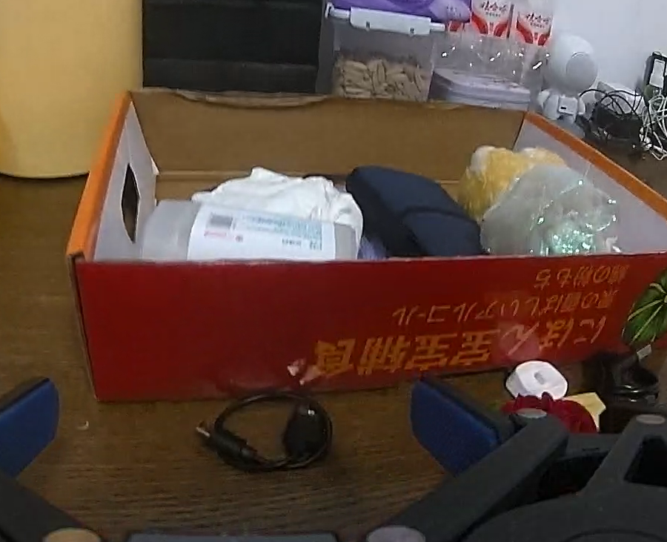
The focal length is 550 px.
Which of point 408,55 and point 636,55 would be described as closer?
point 408,55

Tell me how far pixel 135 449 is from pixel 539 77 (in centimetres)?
66.8

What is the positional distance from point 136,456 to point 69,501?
1.27 inches

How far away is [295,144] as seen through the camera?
1.331 ft

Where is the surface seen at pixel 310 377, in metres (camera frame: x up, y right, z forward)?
(-0.044, -0.009, 0.225)

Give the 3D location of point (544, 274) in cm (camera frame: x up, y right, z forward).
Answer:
(-0.2, 9.0, 22.4)

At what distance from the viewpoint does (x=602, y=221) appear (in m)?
0.234

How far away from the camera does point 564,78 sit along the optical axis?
656 mm

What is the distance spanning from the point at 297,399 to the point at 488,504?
15.8 centimetres

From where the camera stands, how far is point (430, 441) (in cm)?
13.1

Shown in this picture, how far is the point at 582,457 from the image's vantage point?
0.089 metres

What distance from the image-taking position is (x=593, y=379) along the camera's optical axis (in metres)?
0.264

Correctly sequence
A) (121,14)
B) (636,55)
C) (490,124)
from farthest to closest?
(636,55)
(490,124)
(121,14)

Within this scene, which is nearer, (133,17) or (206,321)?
(206,321)

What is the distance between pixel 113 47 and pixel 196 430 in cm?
30.1

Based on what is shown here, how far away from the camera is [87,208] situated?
198mm

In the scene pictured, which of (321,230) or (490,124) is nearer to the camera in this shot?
(321,230)

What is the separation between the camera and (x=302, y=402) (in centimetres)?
22.4

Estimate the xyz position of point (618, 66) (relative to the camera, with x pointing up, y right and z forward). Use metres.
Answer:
(0.299, 0.449, 0.727)

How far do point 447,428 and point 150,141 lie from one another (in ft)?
1.059

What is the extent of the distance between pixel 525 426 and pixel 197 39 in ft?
1.606

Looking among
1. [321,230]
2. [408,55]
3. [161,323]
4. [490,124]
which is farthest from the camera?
[408,55]

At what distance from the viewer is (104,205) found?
0.721ft
